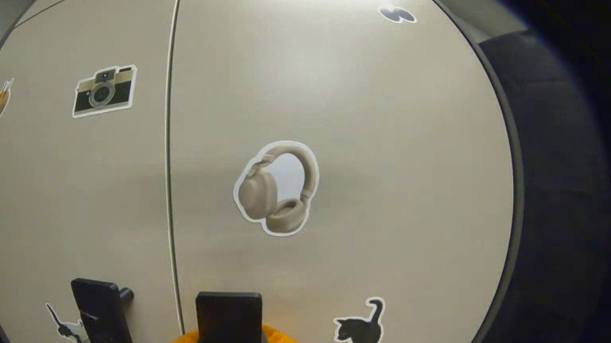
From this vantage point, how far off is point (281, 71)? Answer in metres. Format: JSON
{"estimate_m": 0.138}

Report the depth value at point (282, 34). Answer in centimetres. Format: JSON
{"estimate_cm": 14.0}

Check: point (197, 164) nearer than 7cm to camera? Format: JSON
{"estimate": false}

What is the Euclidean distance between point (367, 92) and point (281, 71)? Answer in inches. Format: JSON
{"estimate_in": 2.0}

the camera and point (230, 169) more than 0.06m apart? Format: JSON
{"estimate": true}

